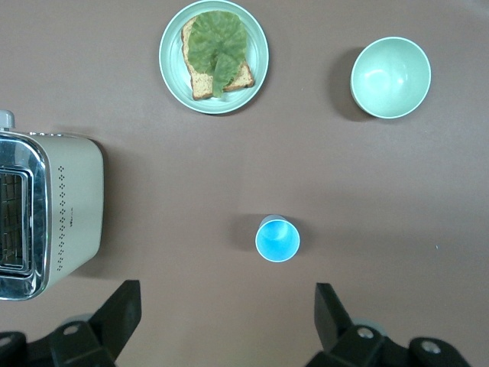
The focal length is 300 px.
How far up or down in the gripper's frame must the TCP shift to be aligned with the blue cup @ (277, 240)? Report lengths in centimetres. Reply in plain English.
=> Move the gripper 8.1 cm down.
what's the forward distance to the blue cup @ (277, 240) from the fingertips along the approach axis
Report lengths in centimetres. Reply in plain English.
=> 41.8 cm forward.
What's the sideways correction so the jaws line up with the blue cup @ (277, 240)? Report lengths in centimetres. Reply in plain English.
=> 7.1 cm to the right or so.
